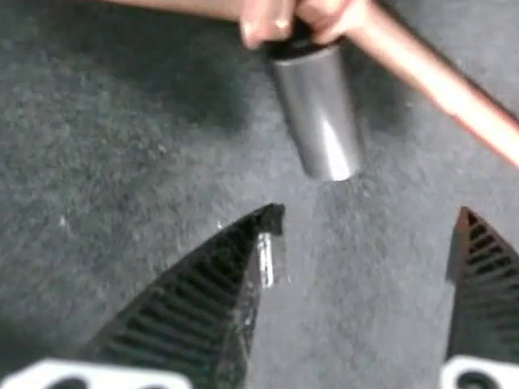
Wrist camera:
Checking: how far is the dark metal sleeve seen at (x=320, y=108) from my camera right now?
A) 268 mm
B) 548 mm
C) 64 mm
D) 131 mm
D) 131 mm

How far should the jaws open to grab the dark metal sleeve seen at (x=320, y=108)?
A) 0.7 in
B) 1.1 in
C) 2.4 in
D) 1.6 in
A) 0.7 in

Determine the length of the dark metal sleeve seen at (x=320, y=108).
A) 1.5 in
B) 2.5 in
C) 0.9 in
A) 1.5 in

